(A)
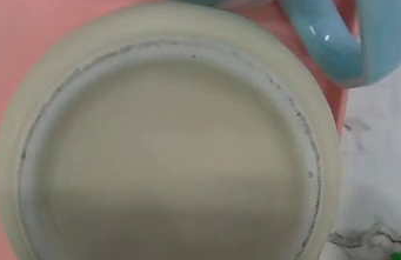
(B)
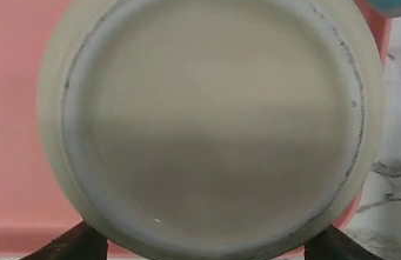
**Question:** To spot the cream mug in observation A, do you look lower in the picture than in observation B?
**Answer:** yes

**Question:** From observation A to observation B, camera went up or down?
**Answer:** down

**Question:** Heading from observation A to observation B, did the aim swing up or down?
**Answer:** down

